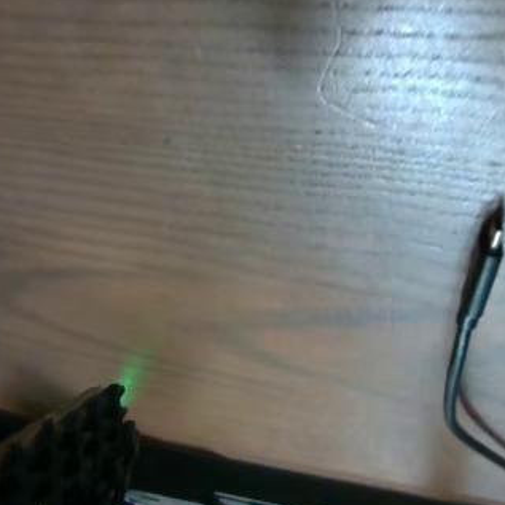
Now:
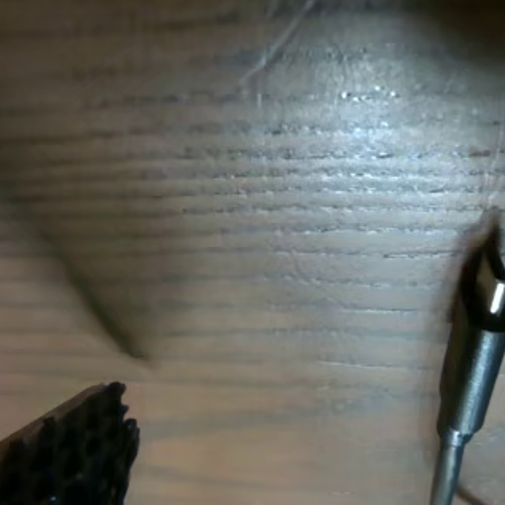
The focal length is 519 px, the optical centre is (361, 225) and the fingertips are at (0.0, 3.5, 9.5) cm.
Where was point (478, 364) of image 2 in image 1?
[483, 274]
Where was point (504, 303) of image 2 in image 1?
[500, 241]
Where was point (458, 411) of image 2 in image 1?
[469, 304]
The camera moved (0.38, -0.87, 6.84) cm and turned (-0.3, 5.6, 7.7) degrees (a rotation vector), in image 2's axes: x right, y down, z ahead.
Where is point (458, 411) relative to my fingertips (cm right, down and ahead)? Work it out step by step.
Match in image 1: (469, 304)
Lens distortion: small
Without the rotation = (469, 304) rotated by (0.3, -5.6, -7.7) degrees = (426, 288)
Parallax in y = 288 − 411 = -123 px
Pixels from centre = 288 − 225 = 63 px
Depth = (focal length × move down − pixels from centre × move ahead) ÷ parallax = (519 × (-0.87) − 63 × 6.84) ÷ (-123) = (-451.53 − 430.92) ÷ (-123) = -882.45 ÷ (-123) = 7.2 cm
Right of the camera = (x − centre x) × depth ÷ focal length = (458 − 361) × 7.2 ÷ 519 = 1.3 cm
Down from the camera = (y − centre y) × depth ÷ focal length = (411 − 225) × 7.2 ÷ 519 = 2.6 cm
From the fingertips = (right, down, depth) − fingertips = (1.3, 2.6, 7.2) − (0.0, 3.5, 9.5) = (1.3, -0.9, -2.3) cm
Between the fingers? maybe
